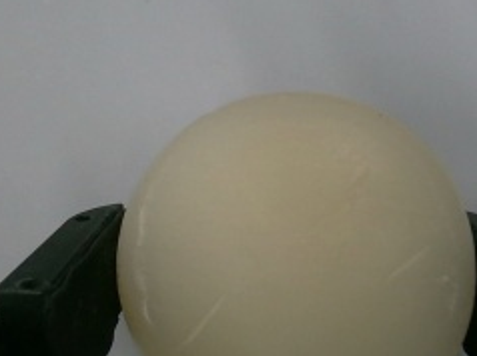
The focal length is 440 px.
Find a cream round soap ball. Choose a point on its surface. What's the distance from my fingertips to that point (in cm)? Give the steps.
Where the fingertips would meet: at (270, 223), depth ≈ 11.2 cm
Cream round soap ball: at (297, 263), depth ≈ 6.3 cm
Ahead = object depth - fingertip depth = 6.3 - 11.2 = -4.9 cm
Right of the fingertips ≈ 0.0 cm
Down from the fingertips ≈ 0.3 cm
Straight-line distance = √(ahead² + right² + down²) = √((-4.9)² + 0.0² + 0.3²) = 4.9 cm
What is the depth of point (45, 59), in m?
0.127
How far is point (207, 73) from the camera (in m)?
0.124
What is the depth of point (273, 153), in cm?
7.0
